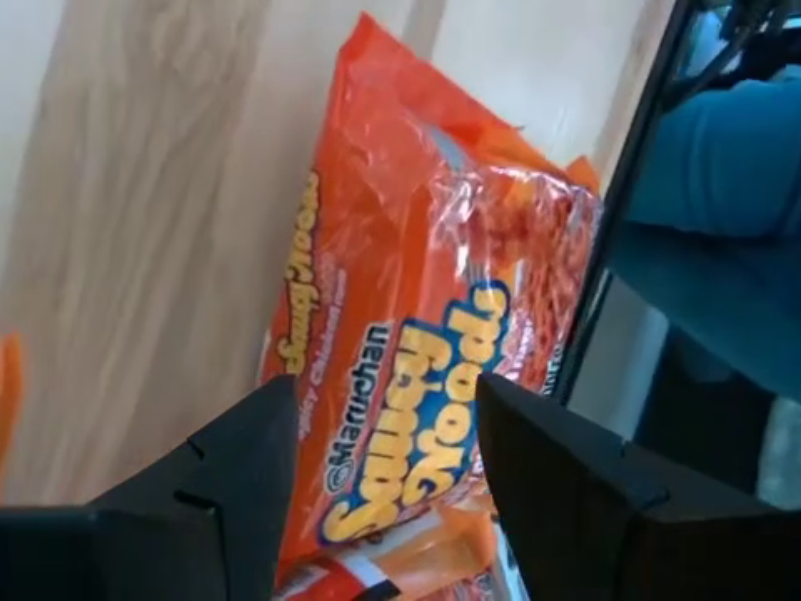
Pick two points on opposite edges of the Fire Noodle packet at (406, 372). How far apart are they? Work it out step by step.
Real span ≈ 12.8 cm
Endpoints: (363, 534), (478, 104)
Span in pixels = sqrt((478 - 363)^2 + (534 - 104)^2) = 445 px
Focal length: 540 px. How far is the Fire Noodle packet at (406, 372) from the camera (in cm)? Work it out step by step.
Depth = focal length * real span / span in pixels = 540 * 12.8 / 445 = 15.5 cm
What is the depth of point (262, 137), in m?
0.15
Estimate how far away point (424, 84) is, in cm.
13.8
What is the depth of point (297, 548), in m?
0.15
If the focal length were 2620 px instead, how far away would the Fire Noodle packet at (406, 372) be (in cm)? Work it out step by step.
Depth = focal length * real span / span in pixels = 2620 * 12.8 / 445 = 75.4 cm
